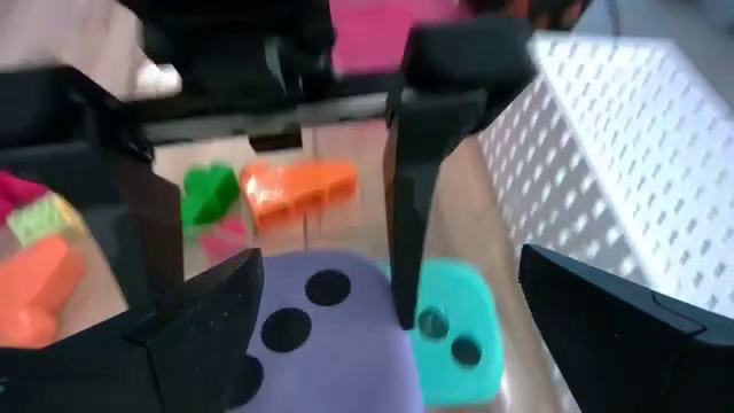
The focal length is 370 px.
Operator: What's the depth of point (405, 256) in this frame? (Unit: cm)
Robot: 13.1 cm
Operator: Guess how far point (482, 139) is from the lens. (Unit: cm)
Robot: 40.4 cm
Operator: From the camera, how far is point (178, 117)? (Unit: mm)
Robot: 134 mm
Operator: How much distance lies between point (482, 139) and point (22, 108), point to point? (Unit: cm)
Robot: 37.4 cm
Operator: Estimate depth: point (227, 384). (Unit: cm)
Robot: 8.4 cm
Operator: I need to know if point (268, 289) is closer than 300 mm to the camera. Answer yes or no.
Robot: yes
